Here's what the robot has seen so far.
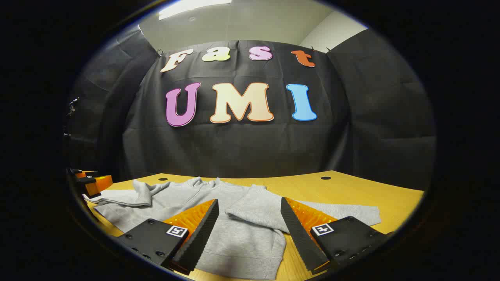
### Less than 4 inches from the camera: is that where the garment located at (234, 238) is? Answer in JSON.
{"value": false}

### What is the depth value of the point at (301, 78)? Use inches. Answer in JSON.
{"value_in": 29.5}

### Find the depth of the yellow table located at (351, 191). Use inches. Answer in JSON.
{"value_in": 12.5}

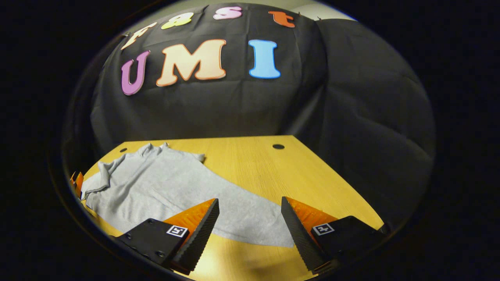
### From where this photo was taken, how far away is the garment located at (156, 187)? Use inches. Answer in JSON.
{"value_in": 10.0}

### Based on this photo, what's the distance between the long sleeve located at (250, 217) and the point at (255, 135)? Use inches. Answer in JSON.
{"value_in": 22.1}

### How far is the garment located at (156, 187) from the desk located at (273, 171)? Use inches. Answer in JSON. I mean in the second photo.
{"value_in": 14.5}

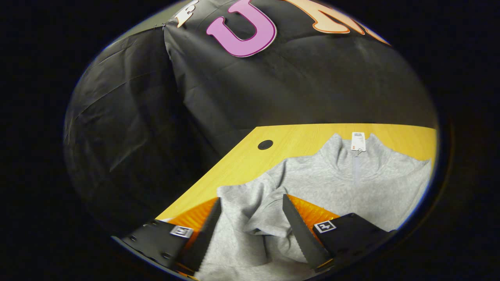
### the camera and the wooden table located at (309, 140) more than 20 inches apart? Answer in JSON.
{"value": false}

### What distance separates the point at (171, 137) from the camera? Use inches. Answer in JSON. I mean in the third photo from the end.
{"value_in": 26.4}

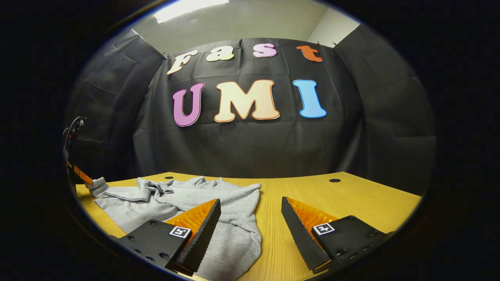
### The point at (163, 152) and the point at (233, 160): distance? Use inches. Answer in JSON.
{"value_in": 20.3}

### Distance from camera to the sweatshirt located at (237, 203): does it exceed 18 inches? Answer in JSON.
{"value": false}

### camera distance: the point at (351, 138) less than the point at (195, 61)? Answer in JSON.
{"value": true}

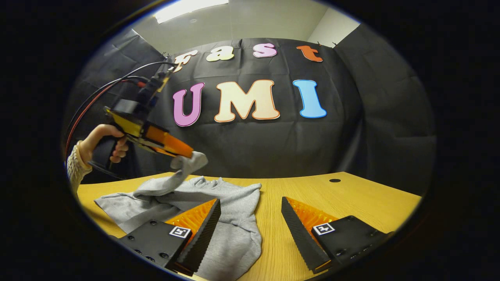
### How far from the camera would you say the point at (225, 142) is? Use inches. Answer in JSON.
{"value_in": 27.1}

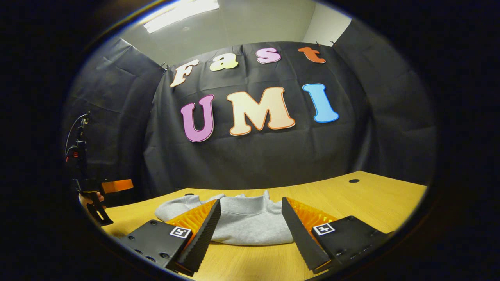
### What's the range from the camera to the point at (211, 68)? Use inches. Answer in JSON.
{"value_in": 30.3}

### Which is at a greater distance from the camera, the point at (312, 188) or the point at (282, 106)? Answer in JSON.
{"value": "point at (282, 106)"}

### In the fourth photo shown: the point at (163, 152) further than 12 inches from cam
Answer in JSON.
{"value": true}

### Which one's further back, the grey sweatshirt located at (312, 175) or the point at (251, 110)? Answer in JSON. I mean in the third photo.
{"value": "point at (251, 110)"}

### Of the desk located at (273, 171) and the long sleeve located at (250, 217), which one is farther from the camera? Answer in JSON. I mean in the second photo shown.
{"value": "desk"}

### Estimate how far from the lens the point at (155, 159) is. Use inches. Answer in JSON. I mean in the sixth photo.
{"value_in": 29.0}

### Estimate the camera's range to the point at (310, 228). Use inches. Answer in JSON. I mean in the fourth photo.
{"value_in": 2.4}

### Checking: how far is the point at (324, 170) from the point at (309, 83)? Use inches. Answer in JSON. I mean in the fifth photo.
{"value_in": 24.9}

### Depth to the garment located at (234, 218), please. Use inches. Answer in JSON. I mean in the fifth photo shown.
{"value_in": 9.2}

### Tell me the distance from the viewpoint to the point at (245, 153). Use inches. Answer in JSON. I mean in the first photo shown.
{"value_in": 27.3}

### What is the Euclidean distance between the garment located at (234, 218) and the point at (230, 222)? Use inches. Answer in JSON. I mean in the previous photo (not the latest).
{"value_in": 0.6}

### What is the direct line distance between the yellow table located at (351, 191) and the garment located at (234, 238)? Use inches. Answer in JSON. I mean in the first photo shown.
{"value_in": 17.2}

